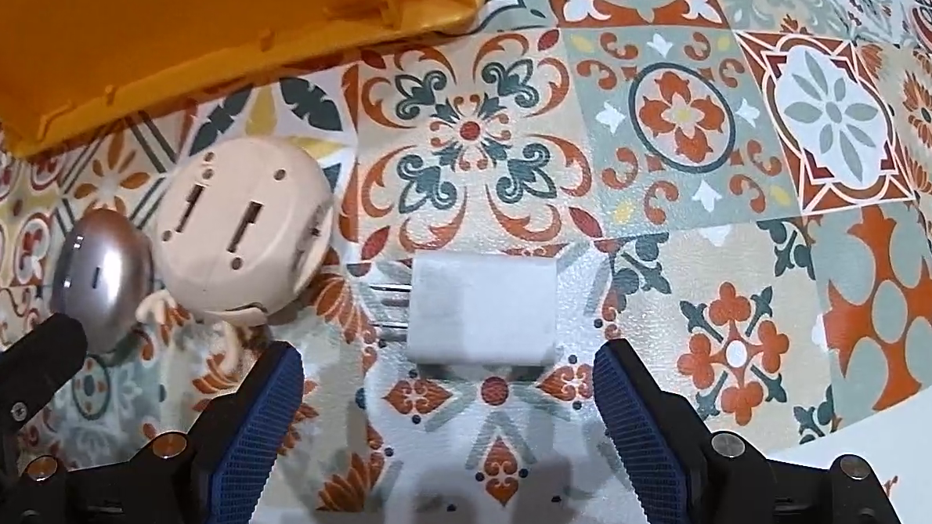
If the white plastic wall charger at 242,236 is the target, which direction of camera turn would worsen the aim, left or right? right
Which direction, as seen by the camera, would carry the white plastic wall charger away from the small white block at 477,307 rather than toward it: right or left? left
